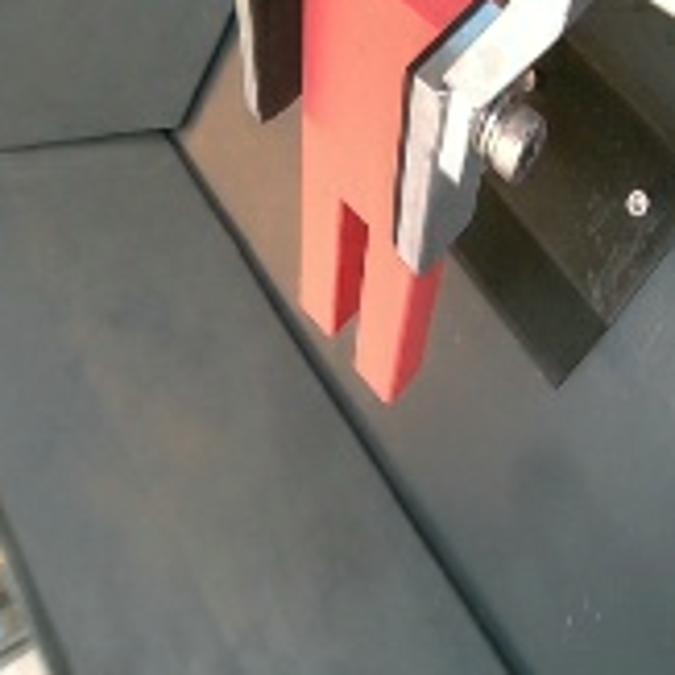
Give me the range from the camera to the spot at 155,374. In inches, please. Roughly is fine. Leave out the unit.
17
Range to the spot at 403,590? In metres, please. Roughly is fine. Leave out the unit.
0.40
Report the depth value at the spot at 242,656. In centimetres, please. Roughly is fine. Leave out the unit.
38
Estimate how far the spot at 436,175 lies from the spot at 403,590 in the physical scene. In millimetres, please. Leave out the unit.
316
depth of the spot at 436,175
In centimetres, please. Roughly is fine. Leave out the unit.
11
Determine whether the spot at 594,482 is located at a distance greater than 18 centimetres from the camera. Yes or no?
yes
